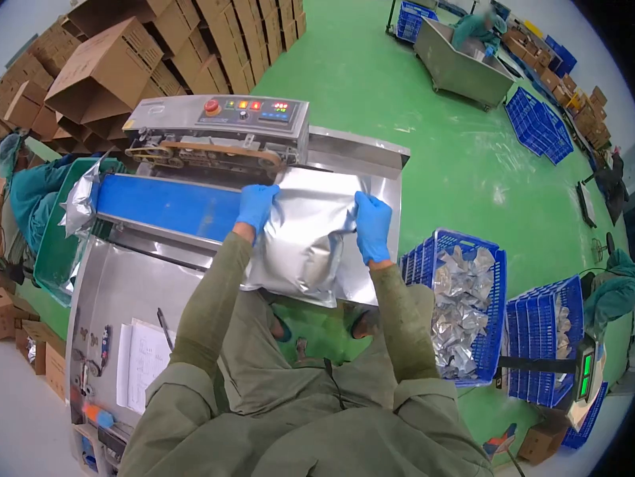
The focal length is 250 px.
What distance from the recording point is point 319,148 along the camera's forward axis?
2.887 ft

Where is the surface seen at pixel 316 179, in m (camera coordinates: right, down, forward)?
(0.000, -0.129, 0.523)

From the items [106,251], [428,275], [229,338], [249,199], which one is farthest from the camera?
[428,275]

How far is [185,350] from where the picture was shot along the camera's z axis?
30.2cm

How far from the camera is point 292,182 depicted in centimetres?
53.3

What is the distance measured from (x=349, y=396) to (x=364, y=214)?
0.44m

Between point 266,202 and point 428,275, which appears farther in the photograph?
point 428,275

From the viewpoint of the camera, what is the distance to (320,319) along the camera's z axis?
40.59 inches

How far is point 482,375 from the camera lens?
742mm

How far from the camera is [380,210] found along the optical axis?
46.3 cm

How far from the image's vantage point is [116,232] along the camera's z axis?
0.67 m

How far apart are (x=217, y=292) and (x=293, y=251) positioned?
6.24 inches

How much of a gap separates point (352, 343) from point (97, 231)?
1.16 meters

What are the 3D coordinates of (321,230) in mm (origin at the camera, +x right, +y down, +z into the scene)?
(7, -15, 454)

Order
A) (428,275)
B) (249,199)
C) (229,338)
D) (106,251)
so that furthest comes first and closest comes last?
(428,275) → (106,251) → (229,338) → (249,199)

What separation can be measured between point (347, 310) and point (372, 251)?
2.318 feet

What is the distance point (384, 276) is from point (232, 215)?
1.196ft

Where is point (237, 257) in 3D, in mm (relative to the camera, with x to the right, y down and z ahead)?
(-140, 32, 412)

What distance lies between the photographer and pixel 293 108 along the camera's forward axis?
0.52 metres

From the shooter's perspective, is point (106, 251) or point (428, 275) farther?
point (428, 275)

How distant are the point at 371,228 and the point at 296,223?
141 millimetres

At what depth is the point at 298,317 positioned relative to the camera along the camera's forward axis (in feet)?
3.37
